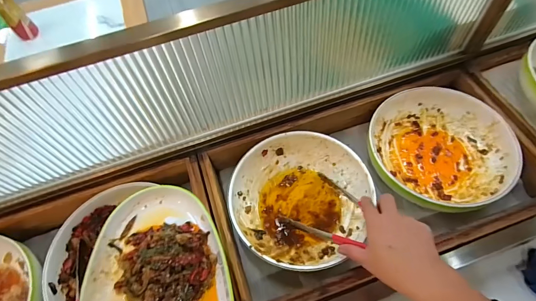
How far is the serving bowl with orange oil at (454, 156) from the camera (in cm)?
58.6
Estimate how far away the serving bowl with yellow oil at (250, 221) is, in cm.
55.2
